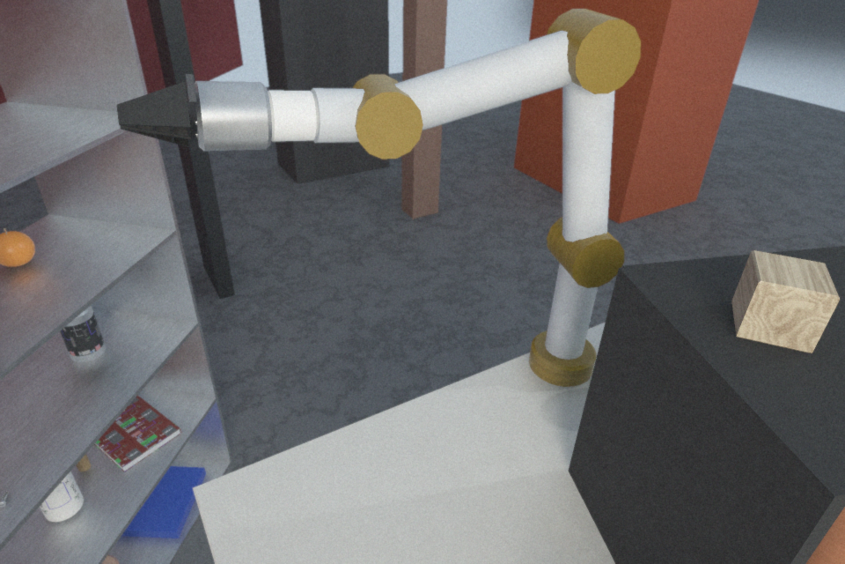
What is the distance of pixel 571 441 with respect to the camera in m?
0.663

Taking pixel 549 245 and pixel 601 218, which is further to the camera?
pixel 549 245

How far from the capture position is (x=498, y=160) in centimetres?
330.7

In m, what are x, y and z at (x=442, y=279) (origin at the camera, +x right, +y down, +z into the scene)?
(0.077, -0.009, 2.201)

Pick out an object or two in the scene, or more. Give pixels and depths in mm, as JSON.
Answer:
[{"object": "cube", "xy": [783, 301], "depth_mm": 383}]

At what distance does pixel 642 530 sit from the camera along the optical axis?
0.486 metres

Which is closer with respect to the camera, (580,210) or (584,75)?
(584,75)

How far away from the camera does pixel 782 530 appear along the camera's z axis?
332mm

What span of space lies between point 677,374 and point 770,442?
8.9 cm

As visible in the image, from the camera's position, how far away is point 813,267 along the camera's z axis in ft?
1.310

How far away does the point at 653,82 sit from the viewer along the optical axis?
2303mm

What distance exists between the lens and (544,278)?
2.226 m

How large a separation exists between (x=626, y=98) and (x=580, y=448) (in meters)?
2.193

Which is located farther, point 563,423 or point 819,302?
point 563,423

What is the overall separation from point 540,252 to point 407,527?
1.946m

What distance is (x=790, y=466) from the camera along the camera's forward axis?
322mm

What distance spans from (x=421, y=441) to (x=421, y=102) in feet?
1.232

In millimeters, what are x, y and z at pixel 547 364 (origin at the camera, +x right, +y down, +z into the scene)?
(161, 106, 730)
